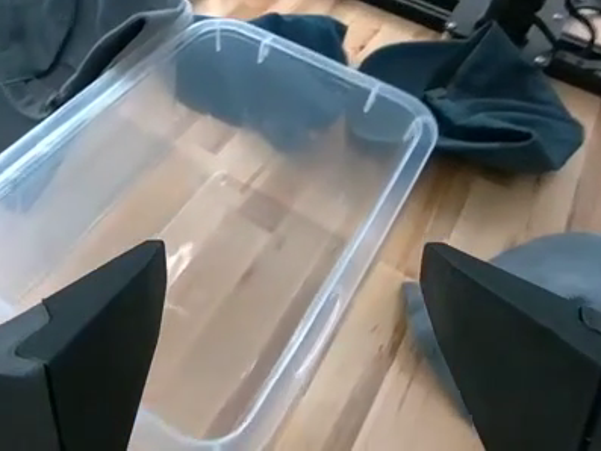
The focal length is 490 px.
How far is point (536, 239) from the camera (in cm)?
42.9
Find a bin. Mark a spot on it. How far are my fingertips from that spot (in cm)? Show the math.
Where the fingertips would meet: at (302, 268), depth ≈ 11.0 cm
Bin: at (224, 194), depth ≈ 45.0 cm
Ahead = object depth − fingertip depth = 45.0 − 11.0 = 34.0 cm
Right of the fingertips ≈ -4.0 cm
Down from the fingertips ≈ -0.8 cm
Straight-line distance = √(ahead² + right² + down²) = √(34.0² + (-4.0)² + (-0.8)²) = 34.2 cm
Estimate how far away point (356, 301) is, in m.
0.40
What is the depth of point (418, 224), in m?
0.45
